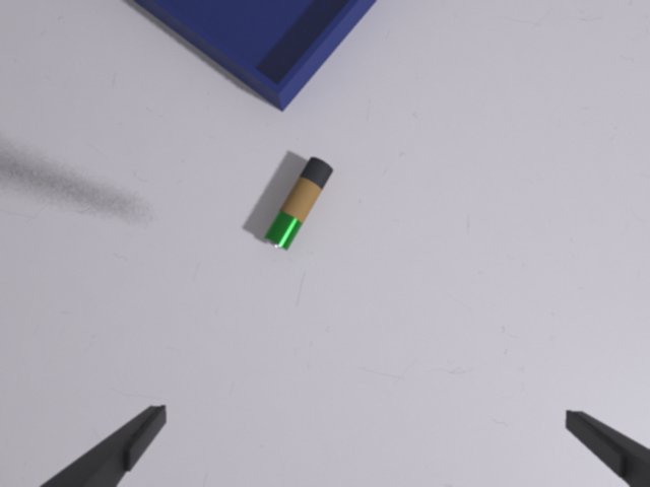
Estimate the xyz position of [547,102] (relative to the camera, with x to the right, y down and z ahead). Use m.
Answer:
(0.125, -0.079, 0.249)

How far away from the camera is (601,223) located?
9.36 inches

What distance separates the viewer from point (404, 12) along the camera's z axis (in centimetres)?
25.8

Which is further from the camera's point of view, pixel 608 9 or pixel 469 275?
pixel 608 9

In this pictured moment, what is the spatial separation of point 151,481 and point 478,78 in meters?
0.275

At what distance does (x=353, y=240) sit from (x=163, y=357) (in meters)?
0.117

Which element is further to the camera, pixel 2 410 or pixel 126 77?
pixel 126 77

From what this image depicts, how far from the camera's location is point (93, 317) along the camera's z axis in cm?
23.3

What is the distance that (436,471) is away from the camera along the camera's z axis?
220 millimetres

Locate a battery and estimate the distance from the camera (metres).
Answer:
[299,203], 0.227 metres

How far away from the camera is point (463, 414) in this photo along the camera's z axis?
22.4 cm

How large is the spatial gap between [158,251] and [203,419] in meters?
0.091

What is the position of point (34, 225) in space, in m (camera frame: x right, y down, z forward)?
(-0.158, -0.010, 0.241)

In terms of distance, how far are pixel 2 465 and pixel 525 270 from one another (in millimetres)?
285

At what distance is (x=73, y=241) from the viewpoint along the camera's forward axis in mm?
239

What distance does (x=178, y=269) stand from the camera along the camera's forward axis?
0.236 meters

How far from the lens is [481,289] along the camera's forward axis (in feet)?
0.765
